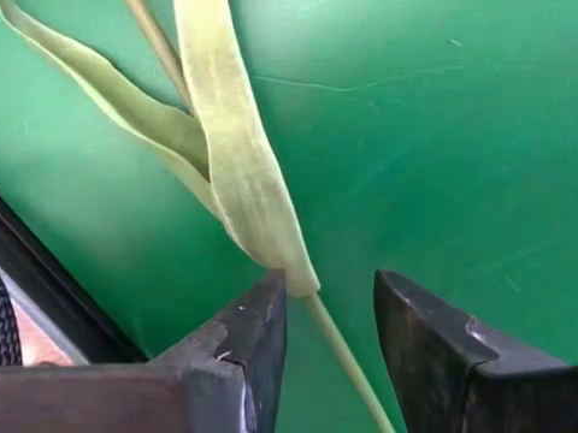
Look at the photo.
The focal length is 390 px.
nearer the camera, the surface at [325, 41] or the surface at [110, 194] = surface at [325, 41]
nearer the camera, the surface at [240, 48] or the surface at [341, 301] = surface at [240, 48]
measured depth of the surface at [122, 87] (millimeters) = 109
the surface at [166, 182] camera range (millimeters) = 121
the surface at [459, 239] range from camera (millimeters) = 121
